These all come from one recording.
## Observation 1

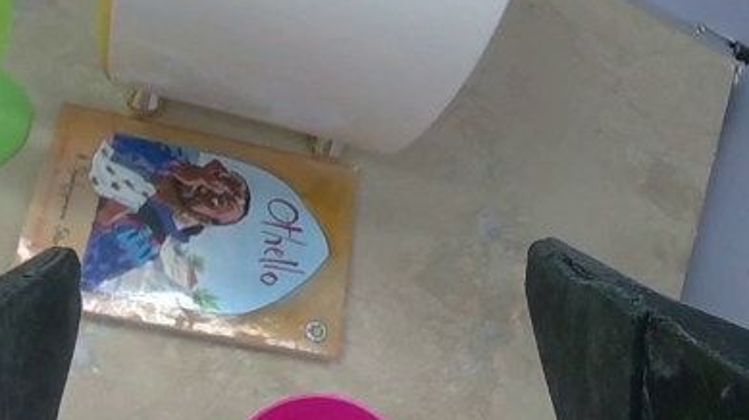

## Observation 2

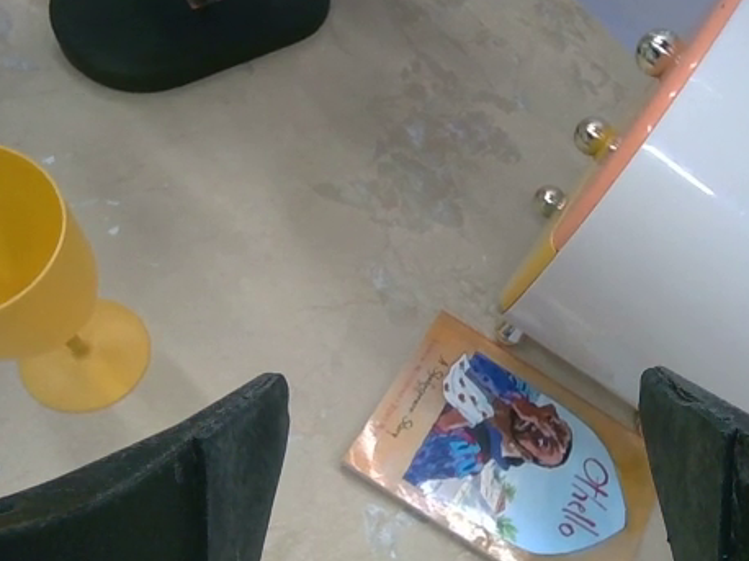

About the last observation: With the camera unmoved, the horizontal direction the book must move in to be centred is left.
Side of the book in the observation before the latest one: left.
